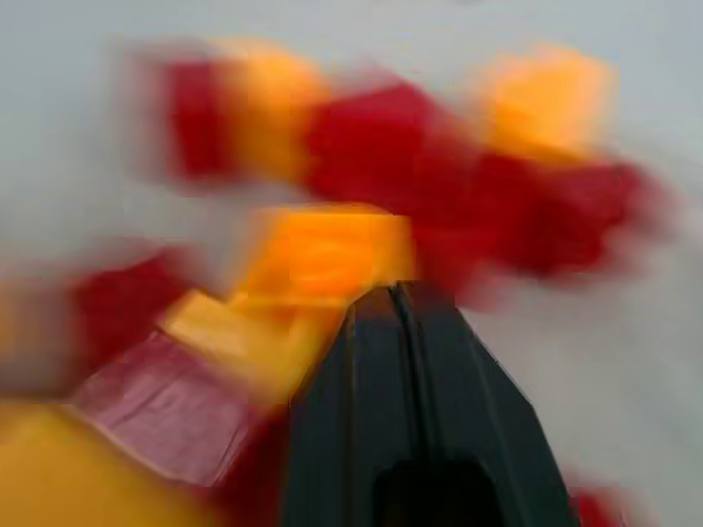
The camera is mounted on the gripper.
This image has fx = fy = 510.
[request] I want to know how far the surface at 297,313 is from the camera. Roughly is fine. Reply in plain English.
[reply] I'd estimate 0.10 m.
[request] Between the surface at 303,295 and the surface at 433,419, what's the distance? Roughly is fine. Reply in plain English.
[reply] Close to 0.05 m.
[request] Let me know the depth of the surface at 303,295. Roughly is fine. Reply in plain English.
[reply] 0.10 m, roughly.
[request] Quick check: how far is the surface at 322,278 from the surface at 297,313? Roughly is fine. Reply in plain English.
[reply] The distance is about 0.01 m.
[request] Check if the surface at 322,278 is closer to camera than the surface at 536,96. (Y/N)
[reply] Y.
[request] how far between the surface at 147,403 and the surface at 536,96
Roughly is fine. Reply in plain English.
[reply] Straight line: 0.15 m.
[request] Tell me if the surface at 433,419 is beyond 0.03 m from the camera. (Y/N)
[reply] Y.
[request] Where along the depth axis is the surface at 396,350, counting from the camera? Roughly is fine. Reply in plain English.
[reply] 0.07 m, roughly.
